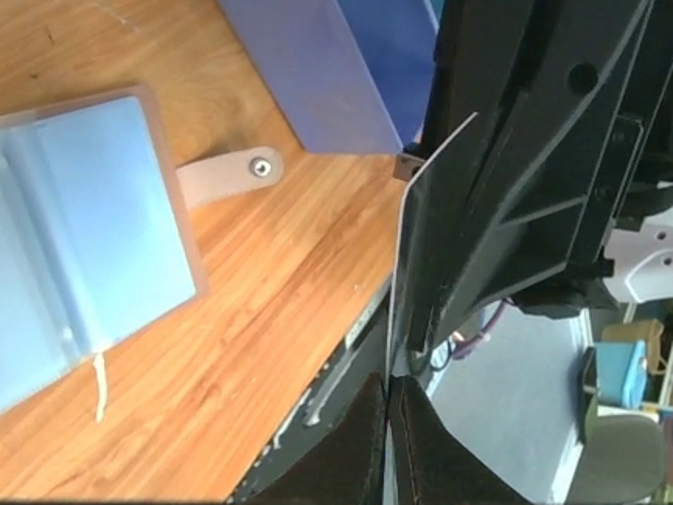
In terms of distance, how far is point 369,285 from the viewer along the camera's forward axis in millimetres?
479

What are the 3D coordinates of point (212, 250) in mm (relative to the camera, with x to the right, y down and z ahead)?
(-64, 0, 357)

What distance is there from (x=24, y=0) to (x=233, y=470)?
24.8 cm

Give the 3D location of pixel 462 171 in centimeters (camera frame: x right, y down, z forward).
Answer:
(3.2, -2.0, 16.7)

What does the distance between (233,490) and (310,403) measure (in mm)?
78

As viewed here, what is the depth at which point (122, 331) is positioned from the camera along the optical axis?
11.87 inches

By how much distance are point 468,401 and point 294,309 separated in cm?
28.4

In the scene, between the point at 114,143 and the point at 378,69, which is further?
the point at 378,69

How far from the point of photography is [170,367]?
336mm

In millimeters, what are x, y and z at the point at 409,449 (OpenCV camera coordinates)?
(10, 28, 93)

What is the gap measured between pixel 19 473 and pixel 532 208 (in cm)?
22.7

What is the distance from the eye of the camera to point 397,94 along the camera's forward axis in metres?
0.405

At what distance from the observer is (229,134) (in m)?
0.362

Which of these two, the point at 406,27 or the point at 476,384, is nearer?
the point at 406,27

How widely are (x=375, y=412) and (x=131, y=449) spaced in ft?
0.797

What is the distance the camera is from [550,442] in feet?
2.800

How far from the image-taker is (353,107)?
1.168 feet

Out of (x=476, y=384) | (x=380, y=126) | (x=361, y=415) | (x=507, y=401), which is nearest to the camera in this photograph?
(x=361, y=415)

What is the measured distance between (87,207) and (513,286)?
0.594ft

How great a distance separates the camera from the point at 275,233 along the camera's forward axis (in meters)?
0.396

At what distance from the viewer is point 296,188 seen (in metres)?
0.409

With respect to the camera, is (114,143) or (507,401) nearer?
(114,143)

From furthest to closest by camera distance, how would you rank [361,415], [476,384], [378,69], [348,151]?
[476,384]
[378,69]
[348,151]
[361,415]
